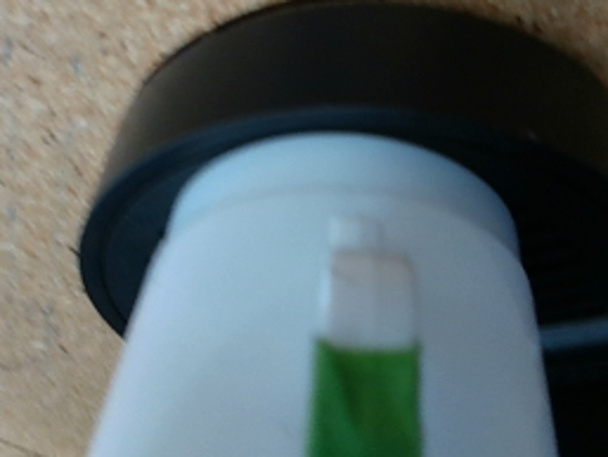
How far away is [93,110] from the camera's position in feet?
0.512

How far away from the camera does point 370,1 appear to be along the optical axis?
0.408 ft

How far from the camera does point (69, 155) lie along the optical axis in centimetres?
16.8

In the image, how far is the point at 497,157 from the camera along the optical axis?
0.113 meters

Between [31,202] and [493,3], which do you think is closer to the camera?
[493,3]

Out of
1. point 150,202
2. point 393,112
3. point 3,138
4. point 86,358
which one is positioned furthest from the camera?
point 86,358

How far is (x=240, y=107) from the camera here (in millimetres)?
115

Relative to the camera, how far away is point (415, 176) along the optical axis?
0.365 ft

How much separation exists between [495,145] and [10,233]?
138 millimetres

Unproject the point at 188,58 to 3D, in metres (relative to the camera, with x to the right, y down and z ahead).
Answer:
(-0.021, -0.031, 0.134)

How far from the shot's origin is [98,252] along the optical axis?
0.473 feet

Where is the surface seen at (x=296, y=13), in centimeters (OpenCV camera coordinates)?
(-0.1, -3.7, 12.6)

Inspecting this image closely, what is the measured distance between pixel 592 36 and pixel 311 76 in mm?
53

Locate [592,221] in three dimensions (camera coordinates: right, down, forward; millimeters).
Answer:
(50, -1, 123)

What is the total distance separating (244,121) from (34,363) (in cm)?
18.3

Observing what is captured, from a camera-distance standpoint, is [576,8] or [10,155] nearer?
[576,8]

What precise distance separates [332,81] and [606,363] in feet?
0.316

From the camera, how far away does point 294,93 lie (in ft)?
0.370

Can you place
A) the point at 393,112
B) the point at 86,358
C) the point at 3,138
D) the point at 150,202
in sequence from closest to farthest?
the point at 393,112 < the point at 150,202 < the point at 3,138 < the point at 86,358

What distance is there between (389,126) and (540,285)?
0.172 ft

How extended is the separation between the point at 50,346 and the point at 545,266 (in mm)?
177

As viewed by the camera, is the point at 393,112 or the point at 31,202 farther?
the point at 31,202

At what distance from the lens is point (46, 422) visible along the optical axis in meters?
0.307
